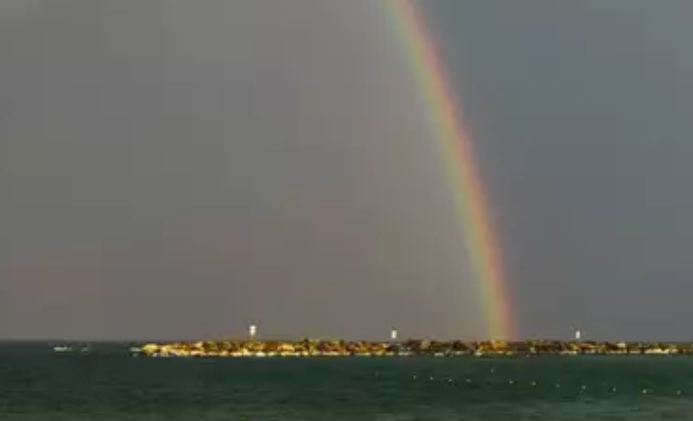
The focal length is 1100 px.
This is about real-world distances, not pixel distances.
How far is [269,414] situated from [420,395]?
22400 mm

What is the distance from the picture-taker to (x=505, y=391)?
8091 cm

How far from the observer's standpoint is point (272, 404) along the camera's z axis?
211ft

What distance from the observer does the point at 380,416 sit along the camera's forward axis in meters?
53.6

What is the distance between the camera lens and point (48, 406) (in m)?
60.1

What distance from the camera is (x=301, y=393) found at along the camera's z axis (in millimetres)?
78286

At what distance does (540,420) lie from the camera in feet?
166

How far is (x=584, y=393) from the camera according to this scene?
3032 inches

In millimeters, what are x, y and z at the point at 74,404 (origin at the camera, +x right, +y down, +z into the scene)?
(-15585, 11158, 62542)

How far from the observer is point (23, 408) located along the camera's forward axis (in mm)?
59046

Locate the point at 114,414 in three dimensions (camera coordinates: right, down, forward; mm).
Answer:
(-11605, 10195, 54626)

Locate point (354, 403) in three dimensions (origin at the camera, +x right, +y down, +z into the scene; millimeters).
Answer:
(423, 11488, 65988)

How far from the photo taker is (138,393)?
77.6 metres
